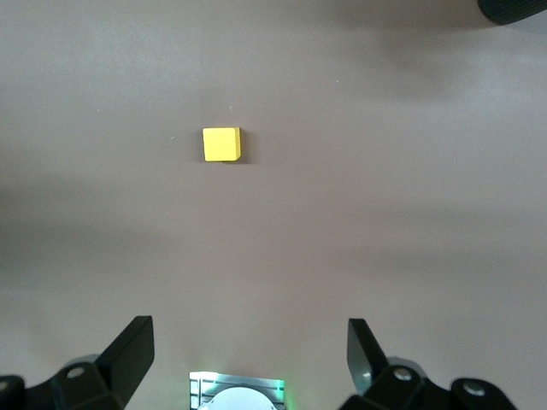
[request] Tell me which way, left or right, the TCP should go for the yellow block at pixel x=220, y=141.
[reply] left
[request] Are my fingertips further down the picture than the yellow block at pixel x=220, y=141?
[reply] yes
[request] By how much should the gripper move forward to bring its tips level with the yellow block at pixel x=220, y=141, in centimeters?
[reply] 35.9
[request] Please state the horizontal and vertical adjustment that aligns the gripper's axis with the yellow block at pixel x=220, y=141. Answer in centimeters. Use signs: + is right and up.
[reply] (-7.0, 11.9)
